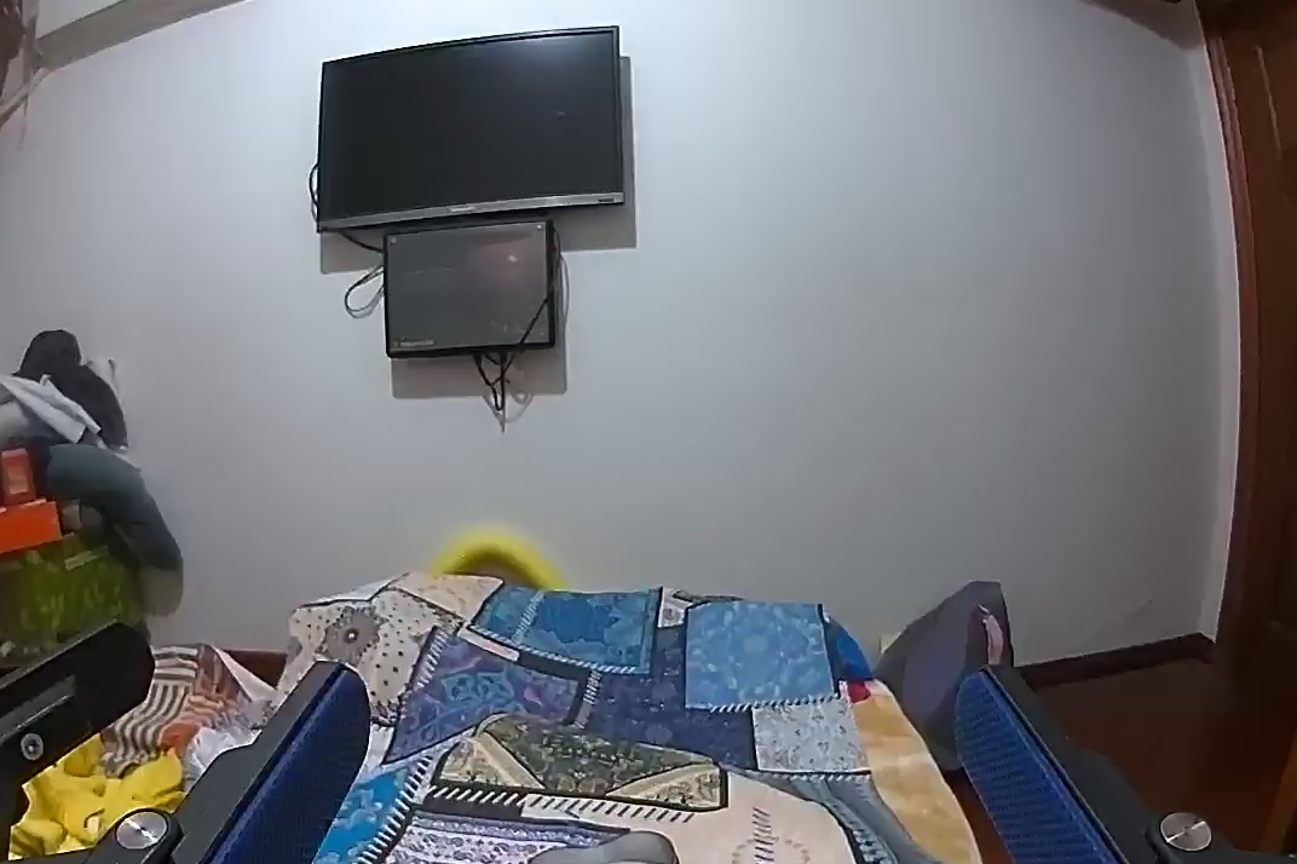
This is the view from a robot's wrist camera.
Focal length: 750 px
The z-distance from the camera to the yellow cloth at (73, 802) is 56.0 centimetres.
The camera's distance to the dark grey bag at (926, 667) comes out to 155.9 centimetres.
